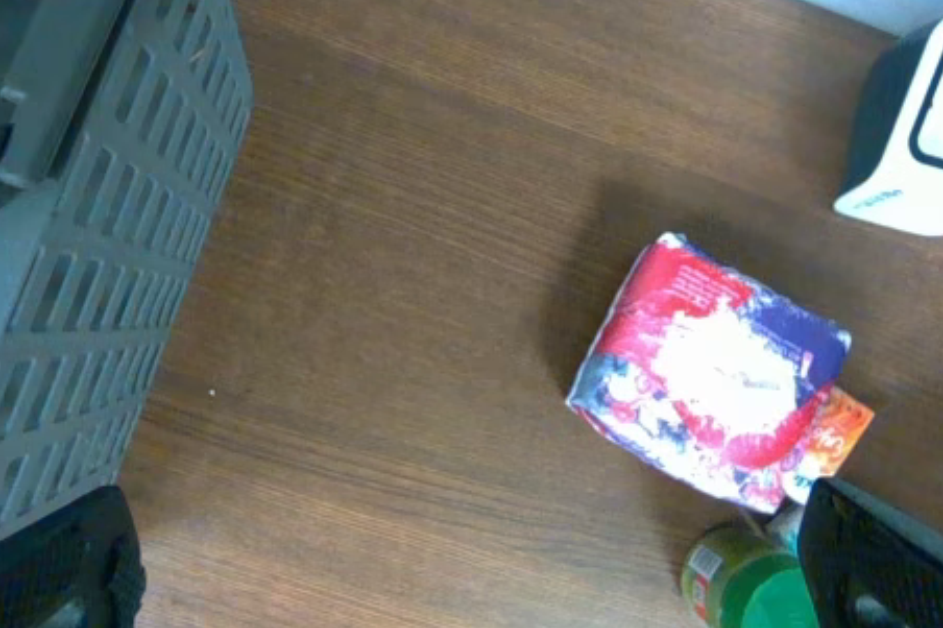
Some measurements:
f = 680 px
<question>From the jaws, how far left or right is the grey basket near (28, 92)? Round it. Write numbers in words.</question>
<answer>Left by twelve centimetres</answer>
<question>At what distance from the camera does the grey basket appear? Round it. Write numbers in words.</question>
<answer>Eighteen centimetres</answer>
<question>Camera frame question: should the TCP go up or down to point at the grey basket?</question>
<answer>Up</answer>
